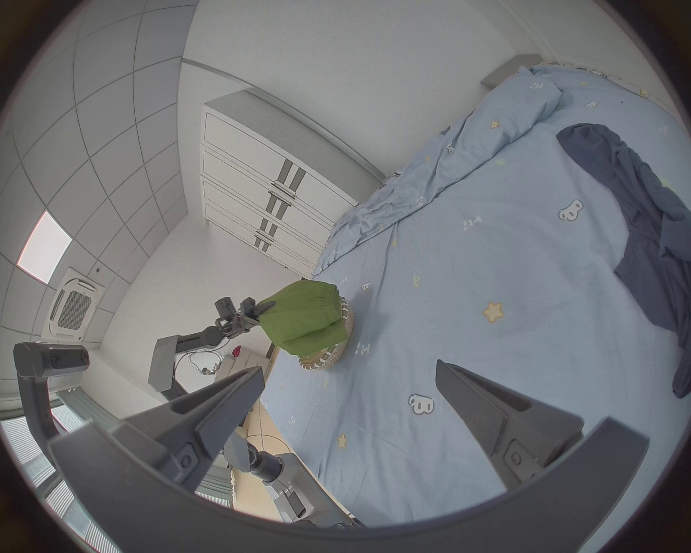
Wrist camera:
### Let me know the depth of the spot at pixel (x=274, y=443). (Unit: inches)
62.0 inches

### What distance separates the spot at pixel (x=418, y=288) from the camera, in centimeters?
44.7 centimeters

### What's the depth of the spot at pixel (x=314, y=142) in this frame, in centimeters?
135.4 centimeters

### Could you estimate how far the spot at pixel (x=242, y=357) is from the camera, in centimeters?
274.2 centimeters

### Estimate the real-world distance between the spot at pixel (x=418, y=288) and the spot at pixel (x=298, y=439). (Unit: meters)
0.600 meters

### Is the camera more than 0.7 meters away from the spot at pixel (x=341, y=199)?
Yep

